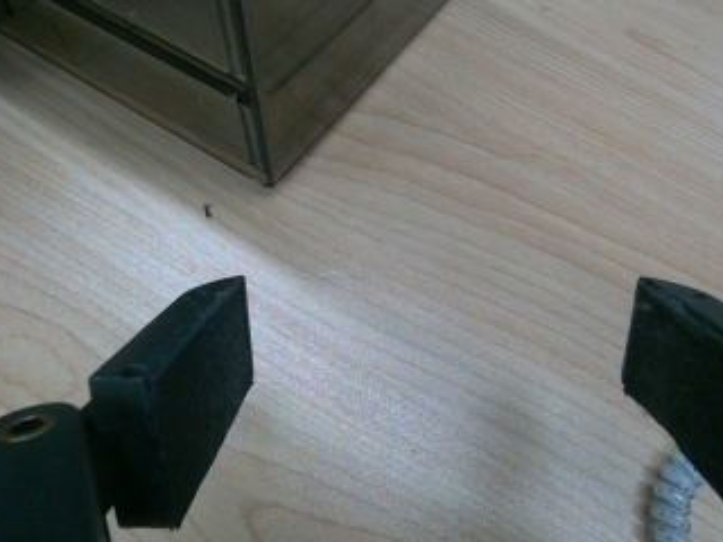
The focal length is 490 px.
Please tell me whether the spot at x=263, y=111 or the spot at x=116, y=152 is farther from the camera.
spot at x=116, y=152
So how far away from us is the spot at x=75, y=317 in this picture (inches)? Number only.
5.3
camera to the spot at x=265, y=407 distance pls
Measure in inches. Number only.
5.0
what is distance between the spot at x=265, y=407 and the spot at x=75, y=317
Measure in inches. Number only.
2.2
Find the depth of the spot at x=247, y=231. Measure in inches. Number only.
5.9
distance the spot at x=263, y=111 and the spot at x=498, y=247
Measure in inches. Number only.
3.1
